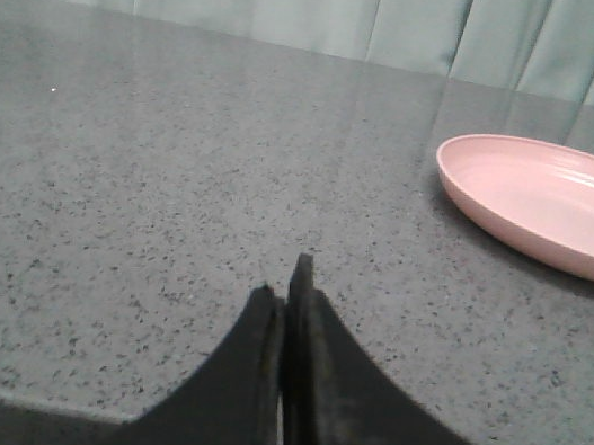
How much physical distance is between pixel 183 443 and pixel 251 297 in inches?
2.16

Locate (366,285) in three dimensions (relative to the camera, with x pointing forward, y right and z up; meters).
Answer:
(0.283, 0.036, -0.032)

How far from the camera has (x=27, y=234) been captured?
0.874ft

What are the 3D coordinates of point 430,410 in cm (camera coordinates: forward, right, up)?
(21.8, 5.1, -7.3)

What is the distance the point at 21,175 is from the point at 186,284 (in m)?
0.133

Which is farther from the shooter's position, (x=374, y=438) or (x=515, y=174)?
(x=515, y=174)

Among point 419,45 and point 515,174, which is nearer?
point 515,174

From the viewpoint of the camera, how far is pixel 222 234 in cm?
29.9

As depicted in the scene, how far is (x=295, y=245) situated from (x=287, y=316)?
0.182 m

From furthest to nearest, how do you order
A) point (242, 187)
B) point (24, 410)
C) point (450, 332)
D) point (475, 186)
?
point (475, 186) → point (242, 187) → point (450, 332) → point (24, 410)

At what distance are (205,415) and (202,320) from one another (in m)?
0.170

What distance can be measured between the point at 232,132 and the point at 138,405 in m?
0.273

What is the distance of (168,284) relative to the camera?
0.254 m

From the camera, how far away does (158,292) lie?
9.75 inches

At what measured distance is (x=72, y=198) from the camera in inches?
11.89

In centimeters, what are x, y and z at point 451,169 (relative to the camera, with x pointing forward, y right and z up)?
(41.1, 11.5, 3.9)

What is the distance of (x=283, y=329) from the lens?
0.117m

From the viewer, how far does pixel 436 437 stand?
6.7 centimetres

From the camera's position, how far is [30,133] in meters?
0.363

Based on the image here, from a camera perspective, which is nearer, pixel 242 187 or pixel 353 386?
pixel 353 386

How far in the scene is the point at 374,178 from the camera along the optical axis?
404 millimetres

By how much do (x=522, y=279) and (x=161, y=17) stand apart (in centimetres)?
60.5

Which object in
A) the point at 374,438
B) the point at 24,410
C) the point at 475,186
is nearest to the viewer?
the point at 374,438
